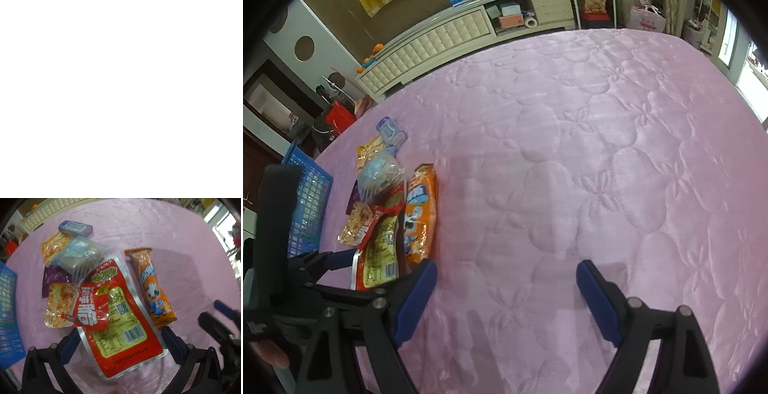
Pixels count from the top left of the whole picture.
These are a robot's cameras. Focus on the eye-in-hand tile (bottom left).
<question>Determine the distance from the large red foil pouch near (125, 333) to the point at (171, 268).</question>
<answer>The point at (171, 268) lies at a distance from the large red foil pouch near (125, 333) of about 0.092 m.</answer>
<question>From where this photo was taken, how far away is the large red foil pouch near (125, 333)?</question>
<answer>The large red foil pouch near (125, 333) lies at roughly 0.084 m from the camera.</answer>
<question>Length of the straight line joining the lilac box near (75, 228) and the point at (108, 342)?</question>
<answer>Taking depth into account, the lilac box near (75, 228) and the point at (108, 342) are 0.171 m apart.</answer>
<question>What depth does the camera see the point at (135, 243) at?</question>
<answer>Seen from the camera, the point at (135, 243) lies at a depth of 0.101 m.</answer>
